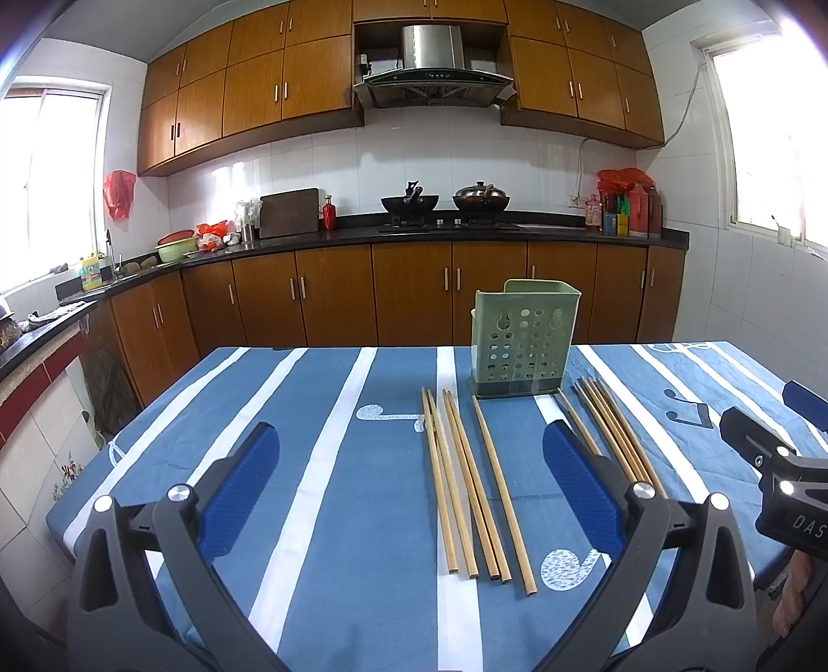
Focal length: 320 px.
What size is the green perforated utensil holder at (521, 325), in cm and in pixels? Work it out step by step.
Physical size: about 15.7 cm
Edges: (523, 395), (527, 279)
Size in pixels = sqrt((527 - 523)^2 + (395 - 279)^2) = 116 px
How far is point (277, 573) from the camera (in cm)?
17.7
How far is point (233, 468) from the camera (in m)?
0.08
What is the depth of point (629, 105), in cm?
125.7
